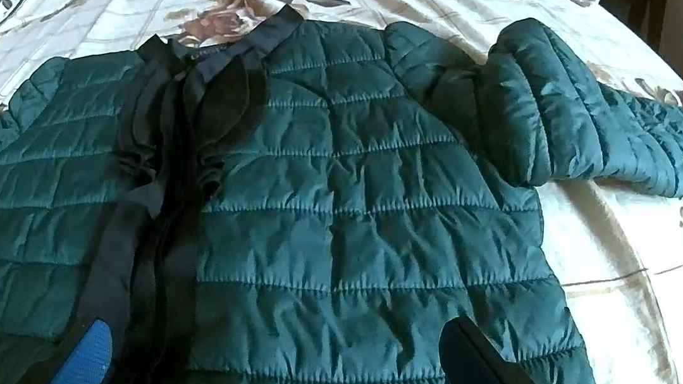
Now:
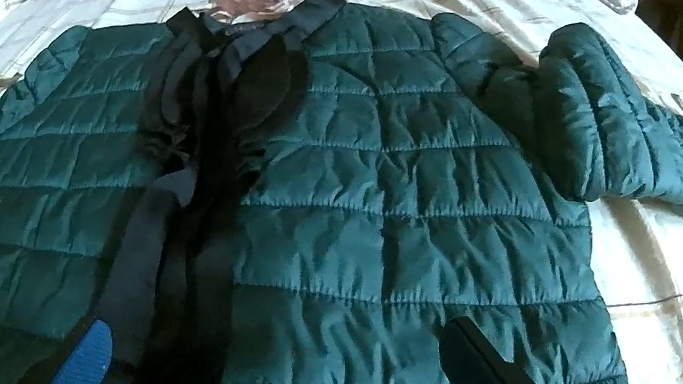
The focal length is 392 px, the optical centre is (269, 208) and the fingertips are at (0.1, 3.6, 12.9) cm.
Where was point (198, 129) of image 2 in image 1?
[165, 147]
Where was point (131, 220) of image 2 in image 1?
[106, 231]
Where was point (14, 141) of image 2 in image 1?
[2, 167]
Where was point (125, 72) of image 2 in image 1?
[101, 99]
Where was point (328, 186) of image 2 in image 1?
[281, 191]
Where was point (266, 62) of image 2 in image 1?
[227, 83]
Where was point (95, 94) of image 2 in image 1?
[74, 120]
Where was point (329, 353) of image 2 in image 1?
[281, 336]
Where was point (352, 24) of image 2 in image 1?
[308, 41]
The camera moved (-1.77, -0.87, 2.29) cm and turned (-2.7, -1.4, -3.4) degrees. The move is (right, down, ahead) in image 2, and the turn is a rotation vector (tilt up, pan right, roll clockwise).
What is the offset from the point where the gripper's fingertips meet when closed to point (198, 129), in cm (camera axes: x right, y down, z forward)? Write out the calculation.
In image 1: (165, 147)
Lens distortion: too large to triangulate
Depth ≈ 22.6 cm
Right of the camera ≈ -4.2 cm
Down from the camera ≈ -4.7 cm
From the fingertips = (right, down, depth) - fingertips = (-4.2, -4.7, 22.6) - (0.1, 3.6, 12.9) = (-4.3, -8.3, 9.7) cm
Between the fingers? no
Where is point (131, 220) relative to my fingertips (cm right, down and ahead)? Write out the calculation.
In image 1: (106, 231)
Lens distortion: small
With the camera's turn undone = (106, 231) rotated by (2.7, 1.4, 3.4) degrees = (117, 203)
Disparity in y = 203 - 220 = -17 px
Pixels from centre = 203 - 208 = -5 px
Depth = (focal length · move down - pixels from centre · move ahead) / disparity = (392 · (-0.87) - (-5) · 2.29) / (-17) = (-341.04 - (-11.45)) / (-17) = -329.59 / (-17) = 19.4 cm
Right of the camera ≈ -7.1 cm
Down from the camera ≈ 0.6 cm
From the fingertips = (right, down, depth) - fingertips = (-7.1, 0.6, 19.4) - (0.1, 3.6, 12.9) = (-7.2, -3.0, 6.5) cm
Between the fingers? no
